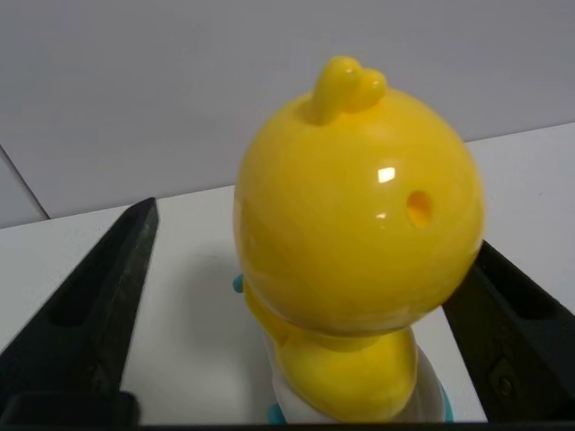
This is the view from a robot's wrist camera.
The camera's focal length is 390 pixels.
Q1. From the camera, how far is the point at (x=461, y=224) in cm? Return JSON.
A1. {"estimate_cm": 7.1}

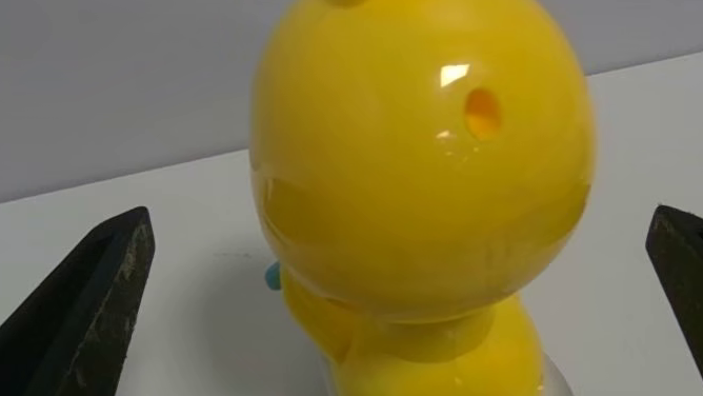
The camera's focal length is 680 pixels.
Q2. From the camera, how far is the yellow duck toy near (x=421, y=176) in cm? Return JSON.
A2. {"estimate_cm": 8.3}

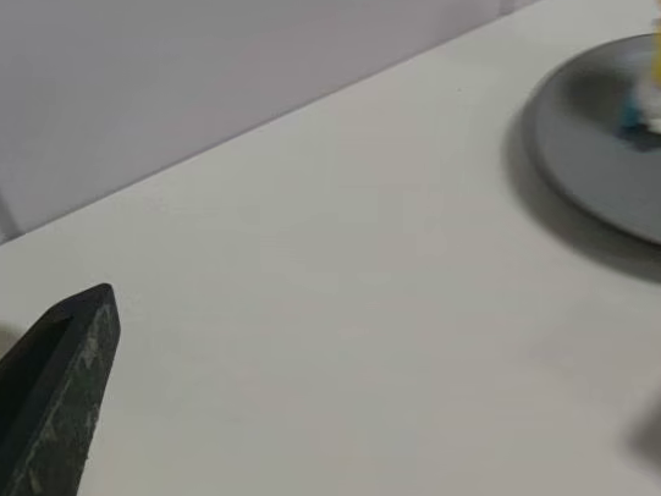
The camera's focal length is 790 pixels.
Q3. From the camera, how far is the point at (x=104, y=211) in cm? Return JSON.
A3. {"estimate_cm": 51.7}

